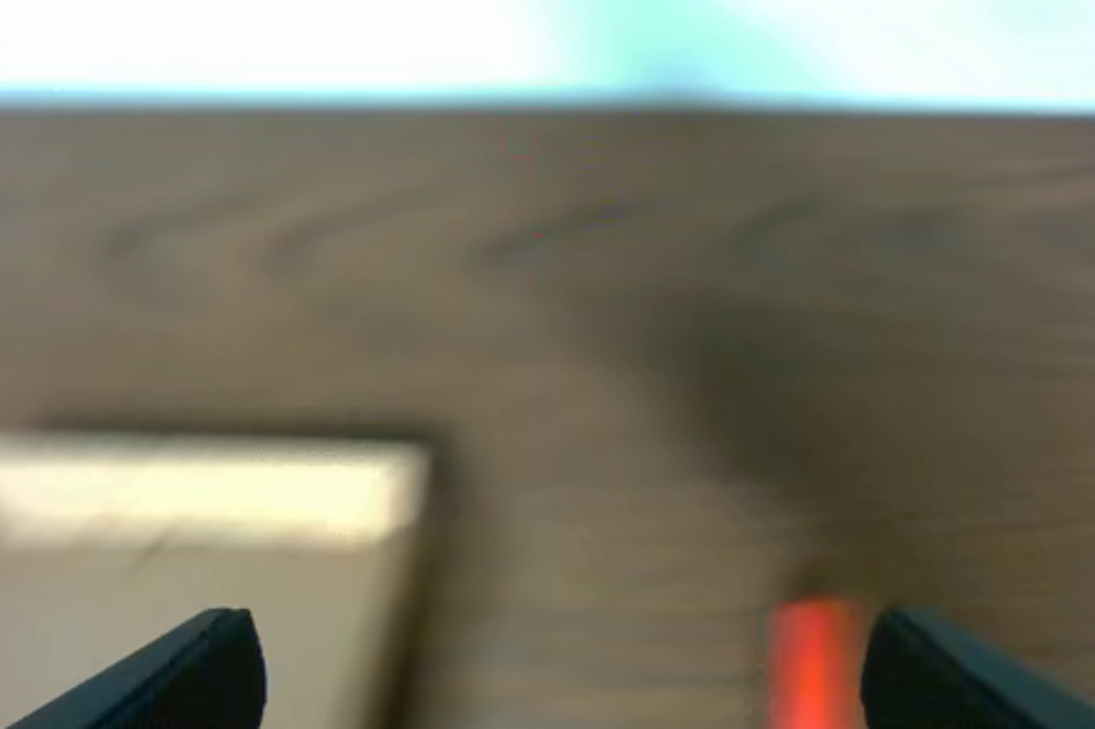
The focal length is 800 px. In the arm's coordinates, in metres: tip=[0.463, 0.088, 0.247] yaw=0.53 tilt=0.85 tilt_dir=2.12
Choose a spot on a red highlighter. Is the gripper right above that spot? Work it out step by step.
Red highlighter: pixel (811, 681)
Where the gripper would land: (572, 713)
Offset right in the image ≈ 0.091 m
Offset up in the image ≈ 0.011 m
Image right, in the arm's axes = (cos(yaw), sin(yaw)) = (cos(0.53), sin(0.53)) = (0.863, 0.506)
Image up, in the arm's axes = (-sin(yaw), cos(yaw)) = (-0.506, 0.863)
Move = offset right × image right + offset up × image up = 0.091 × (0.863, 0.506) + 0.011 × (-0.506, 0.863) = (0.073, 0.056) m
Target = tip + move = (0.463, 0.088) + (0.073, 0.056) = (0.536, 0.144) m
Distance to move = √(0.073² + 0.056²) = 0.092 m
Lined up (within 0.02 m)? 0.092 ≥ 0.02, so no
